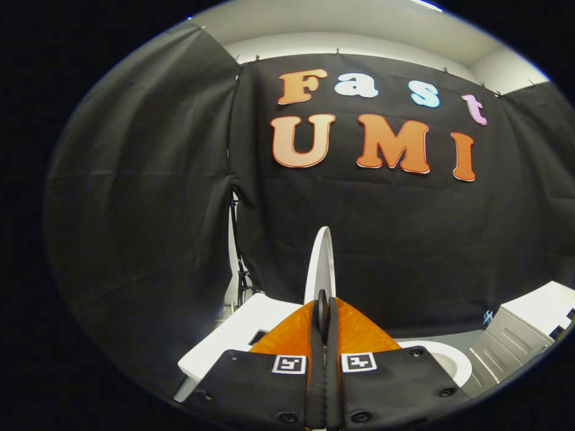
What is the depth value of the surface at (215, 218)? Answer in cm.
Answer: 108 cm
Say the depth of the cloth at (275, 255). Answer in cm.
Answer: 120 cm
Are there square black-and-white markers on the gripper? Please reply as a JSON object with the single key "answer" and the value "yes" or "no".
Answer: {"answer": "yes"}
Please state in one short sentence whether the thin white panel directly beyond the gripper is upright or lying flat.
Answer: The thin white panel is upright.
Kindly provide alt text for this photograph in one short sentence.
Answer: A fisheye view shows a gripper with orange fingers before a black fabric backdrop decorated with colourful letters.
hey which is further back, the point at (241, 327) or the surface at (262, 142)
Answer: the surface at (262, 142)
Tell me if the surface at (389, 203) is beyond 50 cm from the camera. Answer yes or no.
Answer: yes
